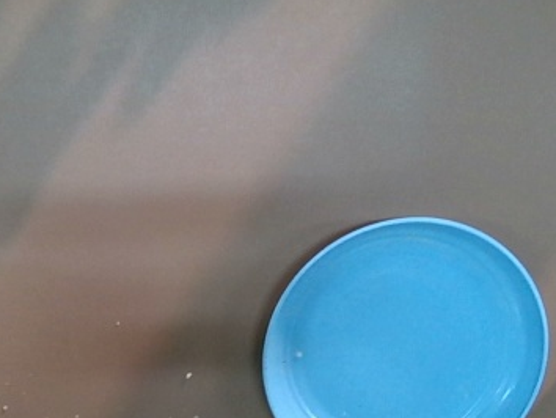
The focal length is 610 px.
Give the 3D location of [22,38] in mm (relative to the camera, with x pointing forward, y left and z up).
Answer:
(384, 163, 108)

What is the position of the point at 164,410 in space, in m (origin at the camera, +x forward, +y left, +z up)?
(0.428, 0.083, -0.148)

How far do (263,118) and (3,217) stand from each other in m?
0.186

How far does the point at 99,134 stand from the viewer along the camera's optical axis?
1.306 feet

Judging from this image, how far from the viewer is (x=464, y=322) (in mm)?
446

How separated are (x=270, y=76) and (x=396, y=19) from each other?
89 millimetres

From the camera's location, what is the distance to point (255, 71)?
1.341 feet

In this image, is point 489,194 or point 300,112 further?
point 489,194

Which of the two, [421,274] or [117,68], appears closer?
[117,68]

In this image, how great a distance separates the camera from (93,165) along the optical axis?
400 millimetres

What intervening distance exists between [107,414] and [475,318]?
27.4 cm

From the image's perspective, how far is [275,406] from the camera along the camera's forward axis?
41.6 centimetres

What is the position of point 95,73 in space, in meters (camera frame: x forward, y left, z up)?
(0.393, 0.119, 0.087)

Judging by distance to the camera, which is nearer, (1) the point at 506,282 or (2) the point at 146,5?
(2) the point at 146,5

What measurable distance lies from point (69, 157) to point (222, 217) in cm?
10.9

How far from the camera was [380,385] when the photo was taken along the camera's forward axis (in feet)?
1.463

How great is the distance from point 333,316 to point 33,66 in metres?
0.262

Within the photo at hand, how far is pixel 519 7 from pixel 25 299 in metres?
0.383

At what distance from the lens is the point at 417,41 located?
42.3 centimetres

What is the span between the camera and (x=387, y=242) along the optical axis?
426 millimetres

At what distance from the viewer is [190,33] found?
40.0 centimetres
